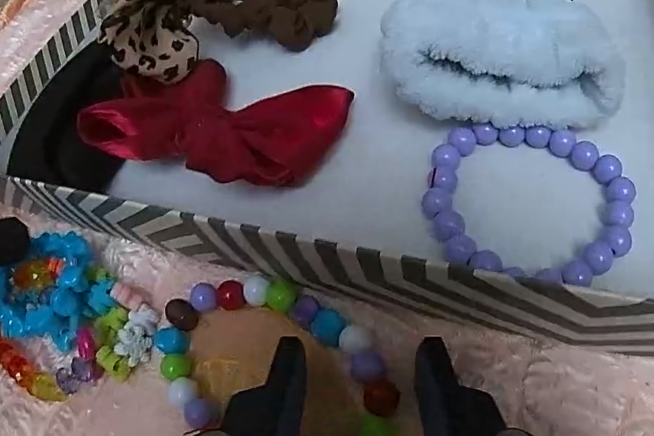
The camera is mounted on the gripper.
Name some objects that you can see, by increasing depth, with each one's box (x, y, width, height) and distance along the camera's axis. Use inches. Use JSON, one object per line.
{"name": "purple bead bracelet", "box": [421, 123, 215, 163], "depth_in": 4.8}
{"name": "red satin bow", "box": [77, 60, 277, 127], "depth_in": 6.1}

